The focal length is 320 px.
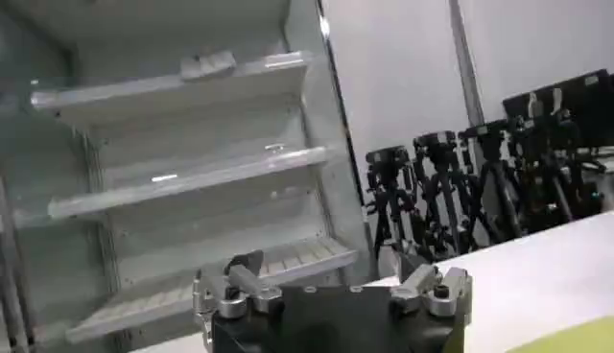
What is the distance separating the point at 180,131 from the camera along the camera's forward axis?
1371 millimetres

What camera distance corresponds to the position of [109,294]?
1224 millimetres

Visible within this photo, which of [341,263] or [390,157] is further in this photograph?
[390,157]

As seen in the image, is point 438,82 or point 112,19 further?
point 438,82

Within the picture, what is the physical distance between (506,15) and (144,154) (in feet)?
7.281

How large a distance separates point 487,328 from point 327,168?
0.925 metres

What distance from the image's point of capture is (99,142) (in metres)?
1.298

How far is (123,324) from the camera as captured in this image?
930 millimetres

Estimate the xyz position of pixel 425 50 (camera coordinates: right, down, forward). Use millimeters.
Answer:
(678, -751, 1817)

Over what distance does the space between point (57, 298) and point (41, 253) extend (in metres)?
0.141

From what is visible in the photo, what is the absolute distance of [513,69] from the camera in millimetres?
1957

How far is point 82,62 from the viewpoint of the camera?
4.386 feet

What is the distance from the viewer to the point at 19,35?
1.086 m

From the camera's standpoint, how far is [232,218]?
53.74 inches

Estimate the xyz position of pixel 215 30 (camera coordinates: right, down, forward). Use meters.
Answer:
(-0.424, -0.688, 1.443)

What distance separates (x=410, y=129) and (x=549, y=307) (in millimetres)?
1483

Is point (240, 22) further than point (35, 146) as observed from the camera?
Yes

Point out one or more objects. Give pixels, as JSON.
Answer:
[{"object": "shirt", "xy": [576, 338]}]
